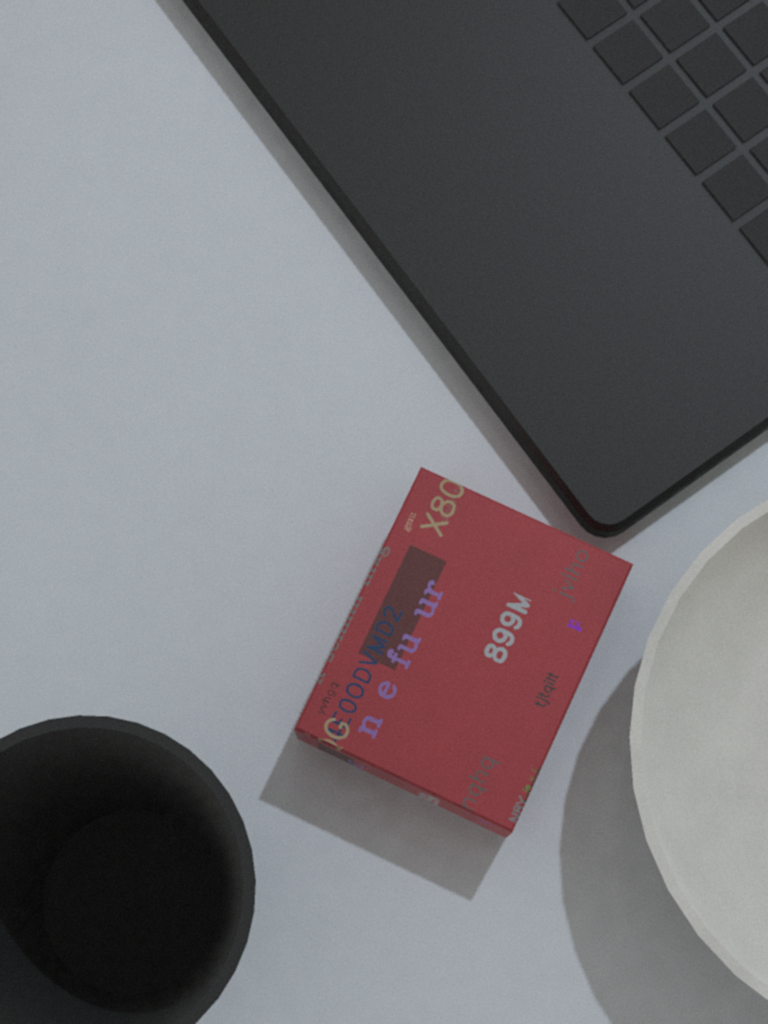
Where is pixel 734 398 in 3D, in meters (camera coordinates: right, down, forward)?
(0.107, -0.035, 0.577)

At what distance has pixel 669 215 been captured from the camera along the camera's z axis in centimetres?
59.1

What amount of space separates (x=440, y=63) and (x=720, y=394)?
13.9 centimetres

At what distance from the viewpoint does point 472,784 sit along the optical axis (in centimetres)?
53.5

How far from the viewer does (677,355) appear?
580mm

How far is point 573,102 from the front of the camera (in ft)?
1.966

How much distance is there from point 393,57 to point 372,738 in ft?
0.721

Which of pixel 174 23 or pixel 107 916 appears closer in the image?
pixel 107 916

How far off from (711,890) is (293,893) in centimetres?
12.1

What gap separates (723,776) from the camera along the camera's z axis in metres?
0.555

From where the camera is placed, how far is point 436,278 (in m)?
0.585

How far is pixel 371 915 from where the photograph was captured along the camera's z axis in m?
0.553

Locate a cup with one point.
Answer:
[116,876]

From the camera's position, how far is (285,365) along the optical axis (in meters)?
0.591

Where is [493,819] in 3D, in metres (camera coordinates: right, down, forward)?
(0.031, 0.087, 0.533)

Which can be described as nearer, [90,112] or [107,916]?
[107,916]

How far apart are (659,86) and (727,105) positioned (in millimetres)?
22

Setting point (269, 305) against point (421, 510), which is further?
point (269, 305)
